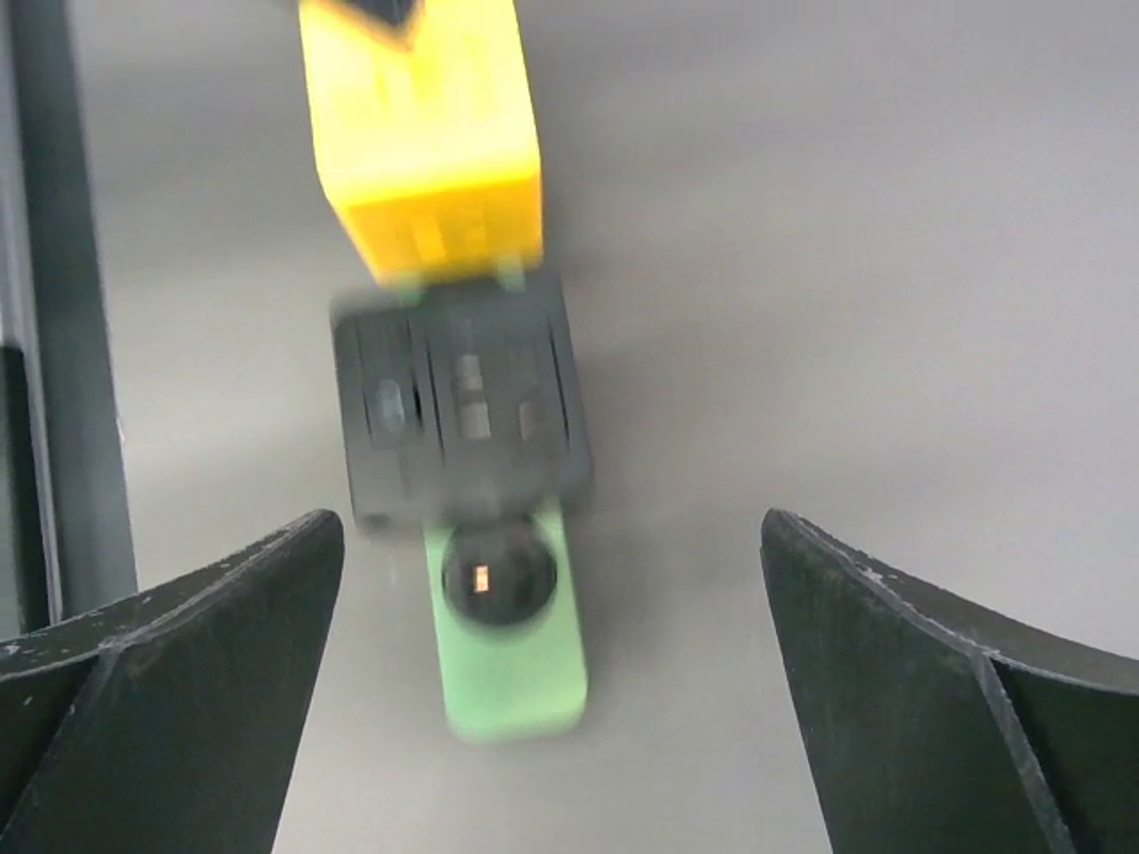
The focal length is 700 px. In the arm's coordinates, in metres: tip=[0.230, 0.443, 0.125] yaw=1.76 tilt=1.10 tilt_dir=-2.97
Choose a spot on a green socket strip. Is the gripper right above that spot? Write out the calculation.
Green socket strip: pixel (516, 684)
Where the gripper would land: (546, 549)
Offset right in the image: about -0.008 m
Offset up in the image: about -0.043 m
Image right, in the arm's axes = (cos(yaw), sin(yaw)) = (cos(1.76), sin(1.76)) = (-0.188, 0.982)
Image up, in the arm's axes = (-sin(yaw), cos(yaw)) = (-0.982, -0.188)
Move = offset right * image right + offset up * image up = -0.008 * (-0.188, 0.982) + (-0.043) * (-0.982, -0.188) = (0.044, 0.000) m
Target = tip + move = (0.230, 0.443) + (0.044, 0.000) = (0.274, 0.443) m
Length of the move = sqrt(0.044^2 + 0.000^2) = 0.044 m
Lined up (within 0.02 m)? 0.044 >= 0.02, so no
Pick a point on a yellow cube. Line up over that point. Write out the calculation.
Yellow cube: pixel (424, 134)
Where the gripper would land: (546, 549)
Offset right in the image: about -0.035 m
Offset up in the image: about 0.104 m
Image right, in the arm's axes = (cos(yaw), sin(yaw)) = (cos(1.76), sin(1.76)) = (-0.188, 0.982)
Image up, in the arm's axes = (-sin(yaw), cos(yaw)) = (-0.982, -0.188)
Move = offset right * image right + offset up * image up = -0.035 * (-0.188, 0.982) + 0.104 * (-0.982, -0.188) = (-0.096, -0.054) m
Target = tip + move = (0.230, 0.443) + (-0.096, -0.054) = (0.134, 0.389) m
Length of the move = sqrt((-0.096)^2 + (-0.054)^2) = 0.110 m
Lined up to begin with (within 0.02 m)? 0.110 >= 0.02, so no
